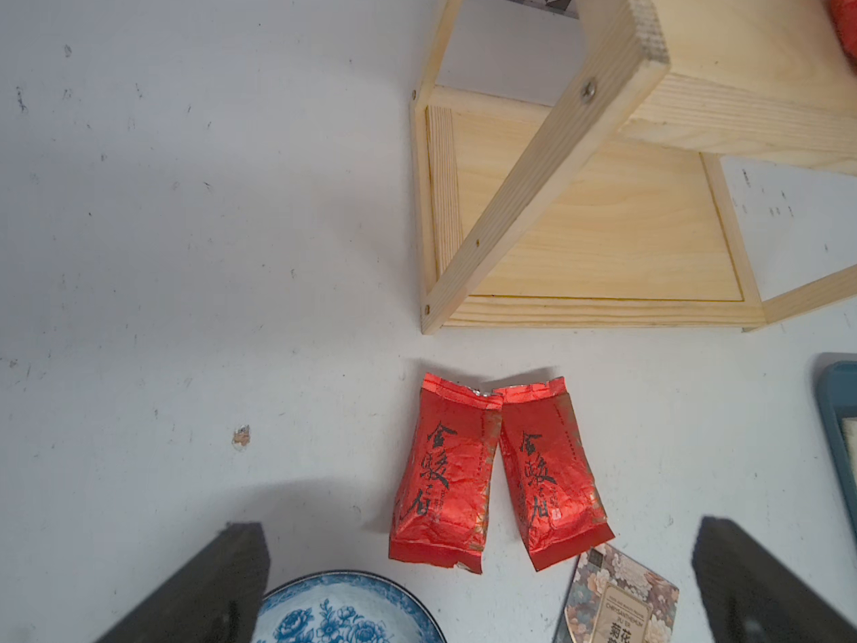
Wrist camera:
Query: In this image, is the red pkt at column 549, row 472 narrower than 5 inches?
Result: Yes.
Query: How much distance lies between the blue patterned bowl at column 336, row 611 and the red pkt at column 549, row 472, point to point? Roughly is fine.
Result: Roughly 5 inches.
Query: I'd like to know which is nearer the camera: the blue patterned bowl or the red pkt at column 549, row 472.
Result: The blue patterned bowl.
